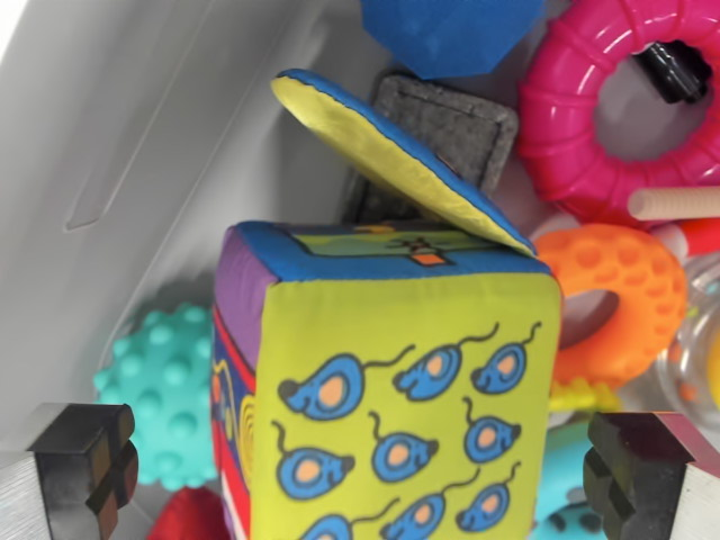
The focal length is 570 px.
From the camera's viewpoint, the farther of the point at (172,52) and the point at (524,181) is the point at (524,181).
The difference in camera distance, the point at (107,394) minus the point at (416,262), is 62 millimeters.
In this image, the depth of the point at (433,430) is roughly 132 millimeters.
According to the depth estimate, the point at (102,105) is 124 millimeters from the camera.
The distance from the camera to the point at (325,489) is 124 millimeters.
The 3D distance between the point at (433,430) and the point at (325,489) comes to 28 millimeters.
